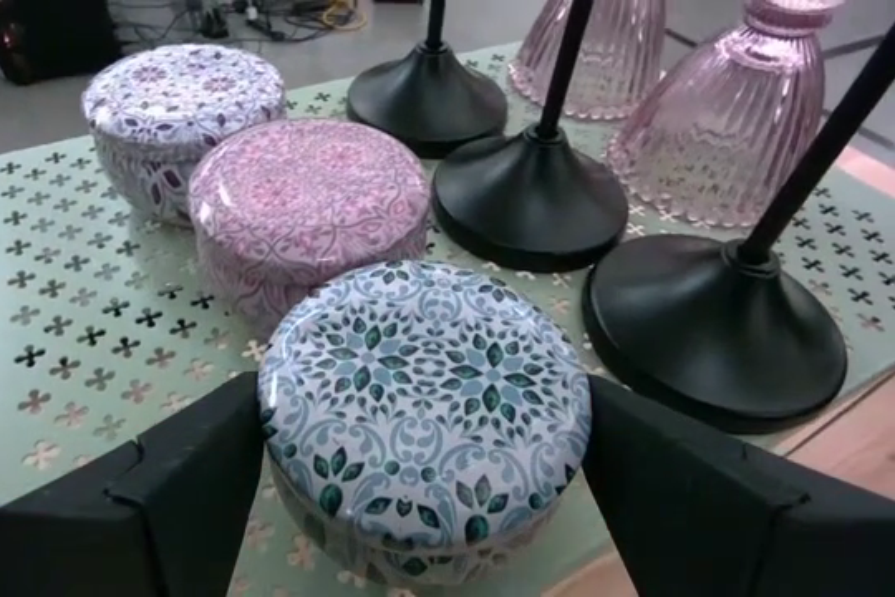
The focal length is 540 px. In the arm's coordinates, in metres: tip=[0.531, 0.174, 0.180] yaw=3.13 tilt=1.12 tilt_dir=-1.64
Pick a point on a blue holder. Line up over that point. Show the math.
Blue holder: at (421, 417)
Going straight down, the gripper lands at: (422, 396)
Gap right in the picture: about -0.003 m
Gap up in the picture: about -0.012 m
Picture right, in the arm's axes = (cos(yaw), sin(yaw)) = (cos(3.13), sin(3.13)) = (-1.000, 0.012)
Picture up, in the arm's axes = (-sin(yaw), cos(yaw)) = (-0.012, -1.000)
Move = gap right * picture right + gap up * picture up = -0.003 * (-1.000, 0.012) + (-0.012) * (-0.012, -1.000) = (0.003, 0.012) m
Target = tip + move = (0.531, 0.174) + (0.003, 0.012) = (0.534, 0.186) m
Distance to move = sqrt(0.003^2 + 0.012^2) = 0.012 m
Already lined up (within 0.02 m)? 0.012 < 0.02, so yes
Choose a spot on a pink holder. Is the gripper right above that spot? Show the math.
Pink holder: at (314, 199)
Going straight down, the gripper lands at: (422, 396)
Gap right in the picture: about -0.027 m
Gap up in the picture: about 0.050 m
Picture right, in the arm's axes = (cos(yaw), sin(yaw)) = (cos(3.13), sin(3.13)) = (-1.000, 0.012)
Picture up, in the arm's axes = (-sin(yaw), cos(yaw)) = (-0.012, -1.000)
Move = gap right * picture right + gap up * picture up = -0.027 * (-1.000, 0.012) + 0.050 * (-0.012, -1.000) = (0.026, -0.050) m
Target = tip + move = (0.531, 0.174) + (0.026, -0.050) = (0.557, 0.124) m
Distance to move = sqrt(0.026^2 + (-0.050)^2) = 0.056 m
Lined up (within 0.02 m)? 0.056 >= 0.02, so no
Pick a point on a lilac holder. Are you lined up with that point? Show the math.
Lilac holder: at (183, 97)
Going straight down, the gripper lands at: (422, 396)
Gap right in the picture: about -0.068 m
Gap up in the picture: about 0.092 m
Picture right, in the arm's axes = (cos(yaw), sin(yaw)) = (cos(3.13), sin(3.13)) = (-1.000, 0.012)
Picture up, in the arm's axes = (-sin(yaw), cos(yaw)) = (-0.012, -1.000)
Move = gap right * picture right + gap up * picture up = -0.068 * (-1.000, 0.012) + 0.092 * (-0.012, -1.000) = (0.067, -0.093) m
Target = tip + move = (0.531, 0.174) + (0.067, -0.093) = (0.598, 0.081) m
Distance to move = sqrt(0.067^2 + (-0.093)^2) = 0.115 m
Lined up (within 0.02 m)? 0.115 >= 0.02, so no
